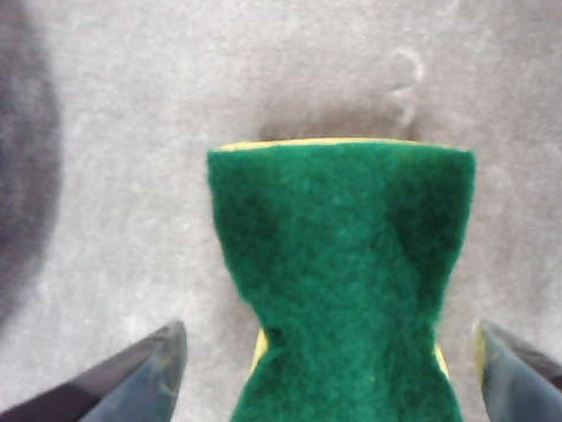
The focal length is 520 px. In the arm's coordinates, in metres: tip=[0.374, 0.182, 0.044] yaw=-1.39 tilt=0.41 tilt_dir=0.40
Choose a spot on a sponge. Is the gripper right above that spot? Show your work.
Sponge: pixel (341, 231)
Going straight down, the gripper lands at: (331, 334)
Error right in the image ≈ 0.004 m
Error up in the image ≈ 0.026 m
Image right, in the arm's axes = (cos(yaw), sin(yaw)) = (cos(-1.39), sin(-1.39)) = (0.180, -0.984)
Image up, in the arm's axes = (-sin(yaw), cos(yaw)) = (0.984, 0.180)
Move = error right * image right + error up * image up = 0.004 * (0.180, -0.984) + 0.026 * (0.984, 0.180) = (0.026, 0.001) m
Target = tip + move = (0.374, 0.182) + (0.026, 0.001) = (0.400, 0.183) m
Length of the move = sqrt(0.026^2 + 0.001^2) = 0.026 m
Lined up (within 0.02 m)? 0.026 >= 0.02, so no
